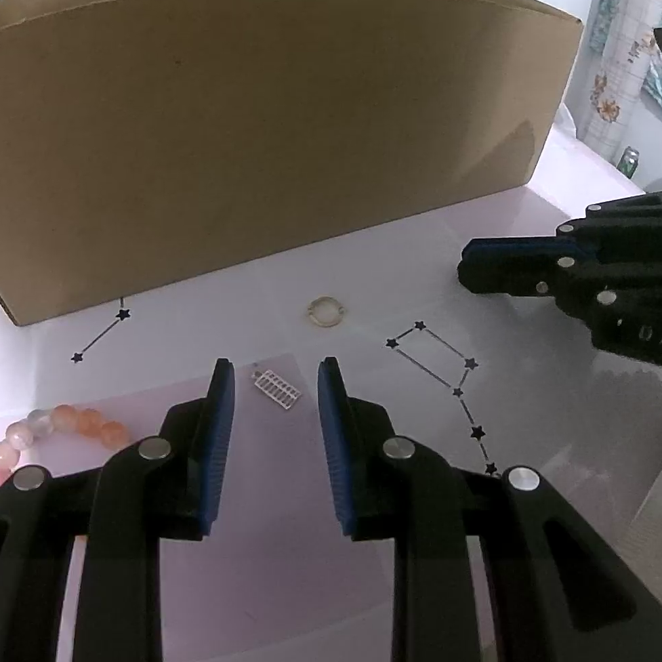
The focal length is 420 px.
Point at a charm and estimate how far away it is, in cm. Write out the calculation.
Position in the image: (276, 385)
Opposite edges: (253, 371), (295, 402)
Size in the image = √((295 - 253)² + (402 - 371)²) = 52 px
Real size ≈ 1.8 cm
Depth = focal length · real size / size in the image = 420 · 1.8 / 52 = 14.5 cm
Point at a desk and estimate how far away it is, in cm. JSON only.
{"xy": [427, 408], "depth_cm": 13.0}
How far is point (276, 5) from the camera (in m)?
0.097
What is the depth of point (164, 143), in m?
0.117
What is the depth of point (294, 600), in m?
0.089
